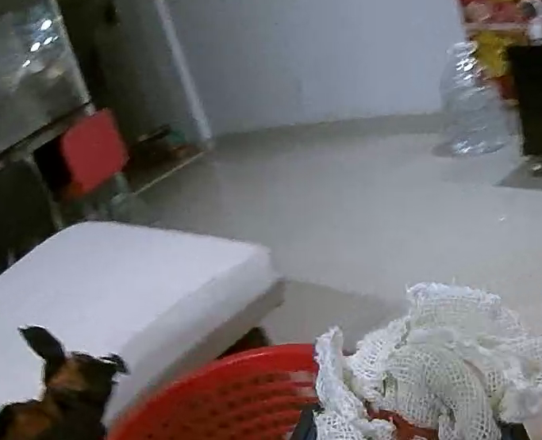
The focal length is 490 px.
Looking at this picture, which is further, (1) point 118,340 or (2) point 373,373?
(1) point 118,340

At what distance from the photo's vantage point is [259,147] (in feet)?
10.55

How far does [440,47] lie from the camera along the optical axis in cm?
195.9

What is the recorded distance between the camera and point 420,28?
2.00 metres

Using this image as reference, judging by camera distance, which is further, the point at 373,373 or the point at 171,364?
the point at 171,364

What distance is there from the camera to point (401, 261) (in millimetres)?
1285

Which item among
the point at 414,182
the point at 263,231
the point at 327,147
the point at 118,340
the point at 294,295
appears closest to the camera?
the point at 118,340

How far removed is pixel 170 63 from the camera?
3780mm

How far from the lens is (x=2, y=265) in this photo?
2.20m

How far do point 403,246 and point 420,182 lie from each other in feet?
1.45

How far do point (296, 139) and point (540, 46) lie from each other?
1890 mm

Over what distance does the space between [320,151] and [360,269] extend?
132.5 centimetres

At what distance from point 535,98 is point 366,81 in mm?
1212

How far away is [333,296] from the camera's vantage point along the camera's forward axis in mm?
1259

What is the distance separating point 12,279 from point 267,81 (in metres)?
2.35

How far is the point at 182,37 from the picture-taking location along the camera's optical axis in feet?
11.66

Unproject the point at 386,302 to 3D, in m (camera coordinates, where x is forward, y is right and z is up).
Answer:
(1.142, 0.277, -0.198)

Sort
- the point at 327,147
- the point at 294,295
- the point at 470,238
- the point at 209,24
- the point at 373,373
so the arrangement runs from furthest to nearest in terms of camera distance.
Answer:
the point at 209,24, the point at 327,147, the point at 294,295, the point at 470,238, the point at 373,373

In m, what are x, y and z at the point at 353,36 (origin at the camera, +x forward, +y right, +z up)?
(2.319, 0.362, 0.929)

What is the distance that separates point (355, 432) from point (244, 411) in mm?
255

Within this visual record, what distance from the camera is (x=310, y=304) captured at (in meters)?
1.28

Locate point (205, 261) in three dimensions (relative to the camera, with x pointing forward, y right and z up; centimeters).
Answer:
(60.3, -8.1, -4.9)

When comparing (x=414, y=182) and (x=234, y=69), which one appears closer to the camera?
(x=414, y=182)
